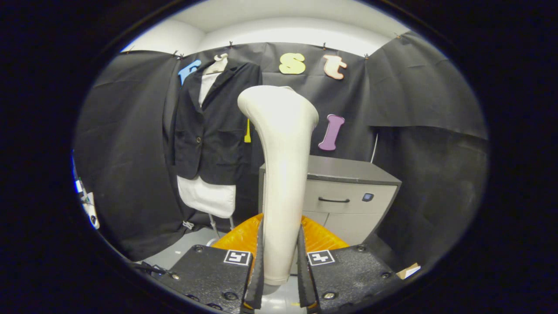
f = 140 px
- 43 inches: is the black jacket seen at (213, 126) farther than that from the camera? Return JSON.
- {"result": false}
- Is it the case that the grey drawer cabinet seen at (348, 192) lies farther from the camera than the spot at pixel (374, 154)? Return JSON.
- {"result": false}
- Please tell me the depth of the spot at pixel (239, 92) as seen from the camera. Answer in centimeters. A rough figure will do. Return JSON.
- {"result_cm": 48}
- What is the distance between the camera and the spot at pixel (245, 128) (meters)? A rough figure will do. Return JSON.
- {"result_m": 0.53}
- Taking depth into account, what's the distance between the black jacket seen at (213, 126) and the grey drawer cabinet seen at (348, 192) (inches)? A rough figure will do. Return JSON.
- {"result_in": 23}
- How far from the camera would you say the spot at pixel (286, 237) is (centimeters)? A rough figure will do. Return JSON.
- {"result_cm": 10}
